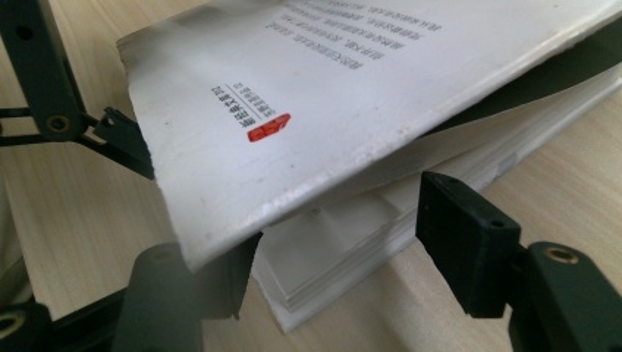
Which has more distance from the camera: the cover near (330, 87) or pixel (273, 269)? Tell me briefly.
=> Pixel (273, 269) is more distant.
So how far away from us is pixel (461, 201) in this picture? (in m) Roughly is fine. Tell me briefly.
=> I'd say 0.08 m.
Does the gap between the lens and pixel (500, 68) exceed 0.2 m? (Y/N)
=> N
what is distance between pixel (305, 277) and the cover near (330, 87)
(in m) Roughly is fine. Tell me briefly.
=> Estimated: 0.07 m.
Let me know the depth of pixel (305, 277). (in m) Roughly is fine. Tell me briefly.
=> Roughly 0.12 m.
